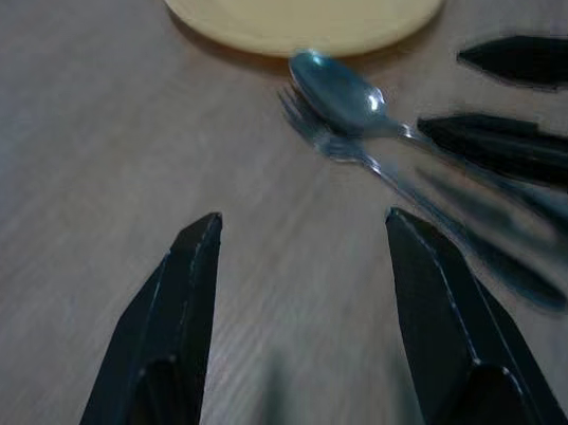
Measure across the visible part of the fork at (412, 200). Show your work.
Physical span ≈ 16.3 cm
Edge pixels: (282, 103), (561, 311)
Span in pixels = sqrt((561 - 282)^2 + (311 - 103)^2) = 348 px
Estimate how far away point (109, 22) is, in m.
0.291
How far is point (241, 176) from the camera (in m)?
0.217
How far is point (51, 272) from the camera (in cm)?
18.9
